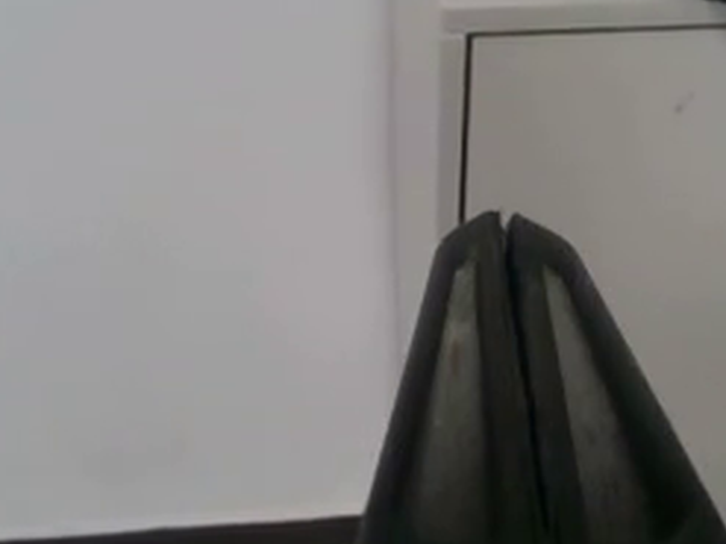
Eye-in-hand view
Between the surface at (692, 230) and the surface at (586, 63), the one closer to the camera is the surface at (586, 63).
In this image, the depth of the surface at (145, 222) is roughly 65.1 cm.
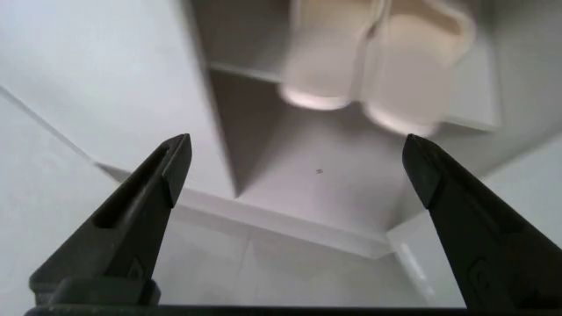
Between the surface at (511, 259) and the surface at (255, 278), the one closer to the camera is the surface at (511, 259).
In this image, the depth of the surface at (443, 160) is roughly 10.1 cm.
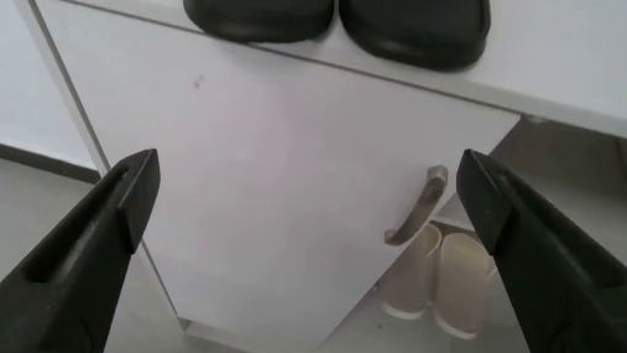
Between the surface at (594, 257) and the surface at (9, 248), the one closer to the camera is the surface at (594, 257).
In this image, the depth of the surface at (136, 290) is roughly 77.9 cm.
